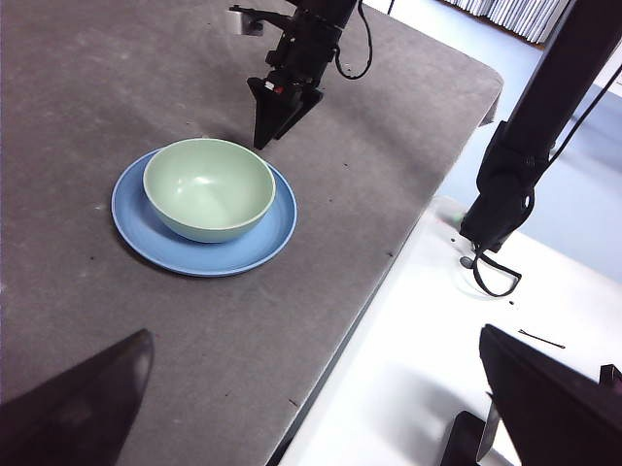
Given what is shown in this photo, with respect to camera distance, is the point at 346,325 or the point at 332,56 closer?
the point at 346,325

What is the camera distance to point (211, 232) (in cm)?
44.2

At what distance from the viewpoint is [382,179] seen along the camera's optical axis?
25.04 inches

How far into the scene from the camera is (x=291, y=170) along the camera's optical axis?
60.5 cm

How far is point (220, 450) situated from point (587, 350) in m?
0.426

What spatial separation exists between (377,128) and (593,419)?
2.193ft

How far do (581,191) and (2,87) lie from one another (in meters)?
2.143

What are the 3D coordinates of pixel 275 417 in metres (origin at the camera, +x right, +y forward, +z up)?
(-0.038, 0.391, -0.163)

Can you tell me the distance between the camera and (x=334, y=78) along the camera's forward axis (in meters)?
0.782

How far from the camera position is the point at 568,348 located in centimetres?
51.5

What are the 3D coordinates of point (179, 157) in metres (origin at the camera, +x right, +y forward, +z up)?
(-0.158, 0.503, 0.086)

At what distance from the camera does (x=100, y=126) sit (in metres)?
0.575

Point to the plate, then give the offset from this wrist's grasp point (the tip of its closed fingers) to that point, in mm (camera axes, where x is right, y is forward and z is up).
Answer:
[146, 243], offset (-183, 345, 19)

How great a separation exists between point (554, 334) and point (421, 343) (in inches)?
6.86

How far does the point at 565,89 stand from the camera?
432mm

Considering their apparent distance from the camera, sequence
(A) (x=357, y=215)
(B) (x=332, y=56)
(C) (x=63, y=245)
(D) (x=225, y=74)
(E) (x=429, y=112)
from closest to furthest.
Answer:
(C) (x=63, y=245)
(B) (x=332, y=56)
(A) (x=357, y=215)
(D) (x=225, y=74)
(E) (x=429, y=112)

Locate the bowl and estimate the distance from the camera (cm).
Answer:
(209, 184), 53.1 cm

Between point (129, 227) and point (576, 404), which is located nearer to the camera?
point (576, 404)

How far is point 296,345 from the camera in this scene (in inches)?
17.31
